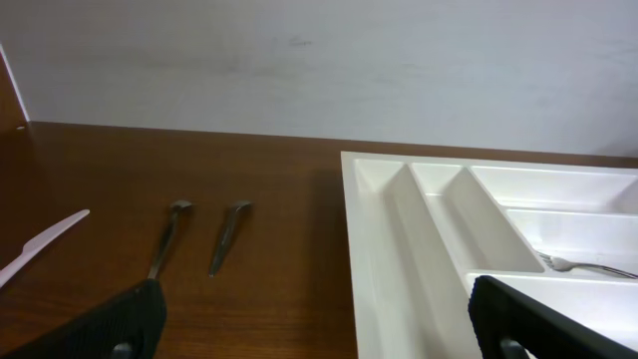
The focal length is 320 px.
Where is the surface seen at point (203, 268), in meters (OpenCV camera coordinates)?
(-0.118, 0.089, 0.327)

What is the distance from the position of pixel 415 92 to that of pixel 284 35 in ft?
0.823

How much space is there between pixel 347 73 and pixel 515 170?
310mm

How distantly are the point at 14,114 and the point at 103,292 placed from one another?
50.6 cm

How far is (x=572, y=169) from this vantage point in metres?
0.457

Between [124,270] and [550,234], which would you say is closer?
[124,270]

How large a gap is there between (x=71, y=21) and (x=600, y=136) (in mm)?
980

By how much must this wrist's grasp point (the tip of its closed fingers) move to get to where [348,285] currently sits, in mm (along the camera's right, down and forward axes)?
(28, 70, 223)

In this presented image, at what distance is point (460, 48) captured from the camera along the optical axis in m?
0.550

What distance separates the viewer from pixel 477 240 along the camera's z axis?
0.385m

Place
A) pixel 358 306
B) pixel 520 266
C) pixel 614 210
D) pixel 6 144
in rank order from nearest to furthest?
pixel 358 306, pixel 520 266, pixel 614 210, pixel 6 144

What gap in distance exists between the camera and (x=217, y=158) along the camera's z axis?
532mm

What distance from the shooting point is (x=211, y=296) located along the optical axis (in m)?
0.298

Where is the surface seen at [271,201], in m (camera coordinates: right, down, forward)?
(-0.066, 0.029, 0.435)

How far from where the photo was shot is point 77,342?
6.2 centimetres

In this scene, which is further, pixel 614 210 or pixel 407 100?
pixel 407 100

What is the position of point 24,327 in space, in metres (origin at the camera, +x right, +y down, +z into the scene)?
(-0.241, 0.120, 0.261)

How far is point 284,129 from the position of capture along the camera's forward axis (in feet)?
2.032

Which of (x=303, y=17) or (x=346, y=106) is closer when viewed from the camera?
(x=303, y=17)

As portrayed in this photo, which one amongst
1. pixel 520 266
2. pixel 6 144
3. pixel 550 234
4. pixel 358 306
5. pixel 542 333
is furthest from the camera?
pixel 6 144

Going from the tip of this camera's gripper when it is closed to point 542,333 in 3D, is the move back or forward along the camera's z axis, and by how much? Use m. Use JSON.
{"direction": "back", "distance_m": 0.029}

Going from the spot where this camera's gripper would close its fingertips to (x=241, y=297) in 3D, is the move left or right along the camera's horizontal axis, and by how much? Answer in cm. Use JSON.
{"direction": "left", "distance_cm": 7.2}

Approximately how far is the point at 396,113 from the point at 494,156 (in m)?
0.208

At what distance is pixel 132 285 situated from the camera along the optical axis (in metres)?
0.303

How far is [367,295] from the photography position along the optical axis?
247mm

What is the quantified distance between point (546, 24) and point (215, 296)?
25.25 inches

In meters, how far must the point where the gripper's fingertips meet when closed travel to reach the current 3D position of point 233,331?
0.210
